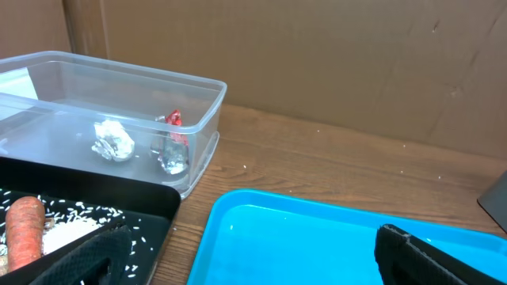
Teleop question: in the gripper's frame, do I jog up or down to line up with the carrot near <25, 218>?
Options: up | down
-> down
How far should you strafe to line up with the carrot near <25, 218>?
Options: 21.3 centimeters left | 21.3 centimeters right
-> 21.3 centimeters left
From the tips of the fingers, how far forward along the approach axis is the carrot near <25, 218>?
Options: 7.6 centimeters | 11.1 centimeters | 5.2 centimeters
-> 11.1 centimeters
